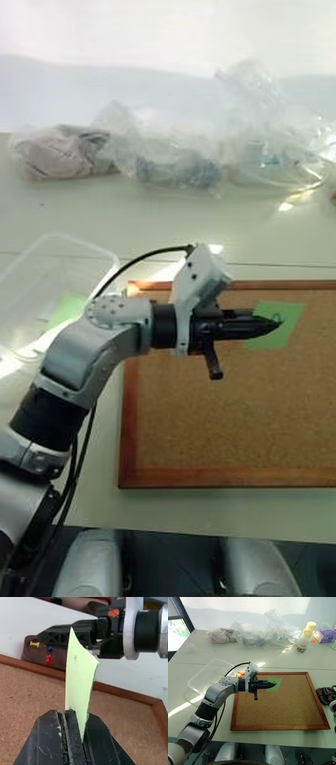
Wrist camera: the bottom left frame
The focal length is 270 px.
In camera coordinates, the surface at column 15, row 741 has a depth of 8.9 in.
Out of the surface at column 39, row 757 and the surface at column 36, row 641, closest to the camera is the surface at column 39, row 757.
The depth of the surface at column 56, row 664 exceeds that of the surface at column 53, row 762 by 11.8 in.
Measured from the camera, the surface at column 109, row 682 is 15.7 in away.
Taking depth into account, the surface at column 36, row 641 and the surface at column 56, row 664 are 2.4 in apart.
